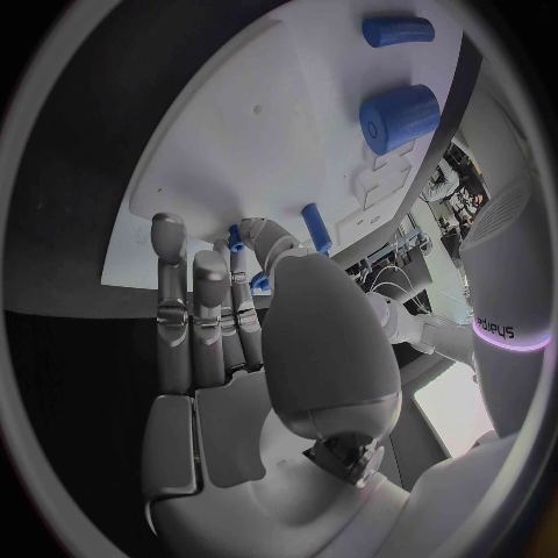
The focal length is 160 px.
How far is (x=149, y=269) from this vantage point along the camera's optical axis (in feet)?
0.43

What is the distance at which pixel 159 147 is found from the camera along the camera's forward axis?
1.96 inches

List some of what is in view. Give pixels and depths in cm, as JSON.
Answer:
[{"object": "peg", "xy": [315, 227], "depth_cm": 13.6}]

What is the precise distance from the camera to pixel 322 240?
0.434 ft

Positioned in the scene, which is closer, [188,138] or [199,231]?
[188,138]

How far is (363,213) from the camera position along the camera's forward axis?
21.4cm

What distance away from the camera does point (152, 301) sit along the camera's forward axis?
20.8cm

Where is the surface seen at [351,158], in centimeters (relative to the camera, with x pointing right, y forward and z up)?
(7.3, 12.2, 9.1)

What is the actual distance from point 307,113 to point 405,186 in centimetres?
25.6

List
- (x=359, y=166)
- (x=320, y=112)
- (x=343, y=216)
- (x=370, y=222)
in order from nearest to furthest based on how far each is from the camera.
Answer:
1. (x=320, y=112)
2. (x=359, y=166)
3. (x=343, y=216)
4. (x=370, y=222)

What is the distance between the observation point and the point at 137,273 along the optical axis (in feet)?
0.41

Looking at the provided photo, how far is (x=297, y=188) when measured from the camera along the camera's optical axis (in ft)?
0.38

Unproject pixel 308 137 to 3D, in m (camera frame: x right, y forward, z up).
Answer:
(0.021, 0.080, 0.069)

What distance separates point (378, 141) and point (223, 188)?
11.0cm

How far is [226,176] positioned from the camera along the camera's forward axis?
82 millimetres

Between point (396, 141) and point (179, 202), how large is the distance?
14.6 centimetres

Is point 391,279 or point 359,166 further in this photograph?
point 391,279

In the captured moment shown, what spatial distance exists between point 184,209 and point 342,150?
130 mm
